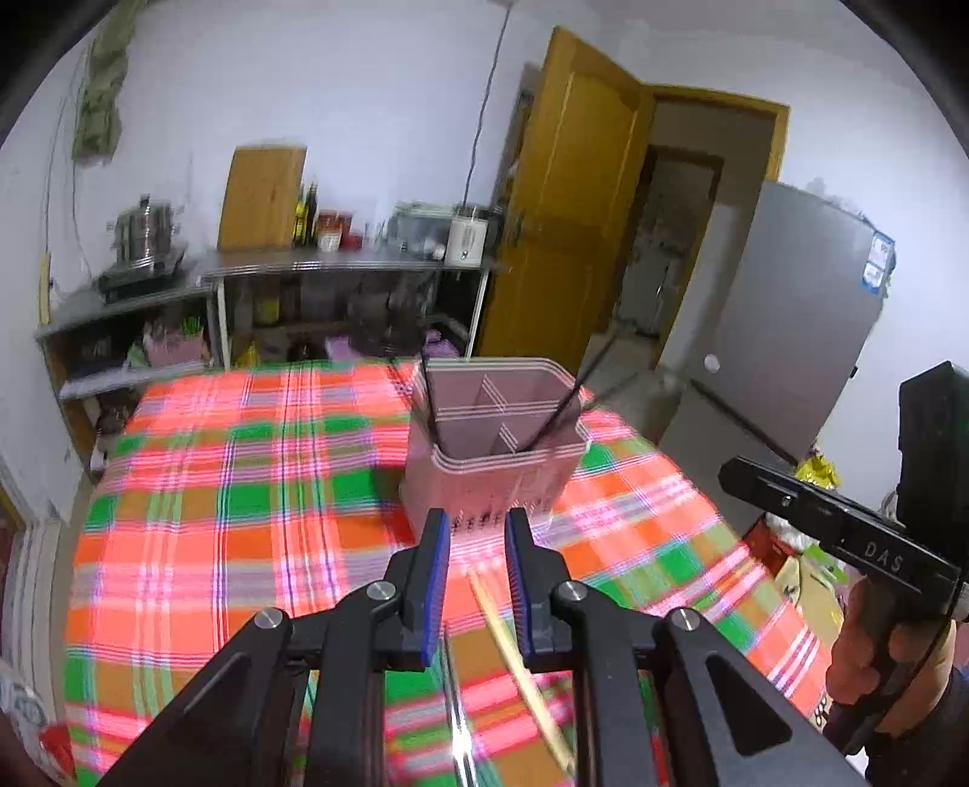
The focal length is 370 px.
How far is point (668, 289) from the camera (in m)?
3.63
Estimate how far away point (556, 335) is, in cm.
203.1
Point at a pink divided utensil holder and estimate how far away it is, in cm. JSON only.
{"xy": [496, 471], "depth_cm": 28.7}
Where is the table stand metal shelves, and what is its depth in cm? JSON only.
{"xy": [339, 267], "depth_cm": 108.7}
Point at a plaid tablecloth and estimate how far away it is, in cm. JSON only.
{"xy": [241, 484], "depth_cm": 32.0}
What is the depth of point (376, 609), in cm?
7.1
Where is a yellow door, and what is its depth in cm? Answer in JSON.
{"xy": [563, 199], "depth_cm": 149.7}
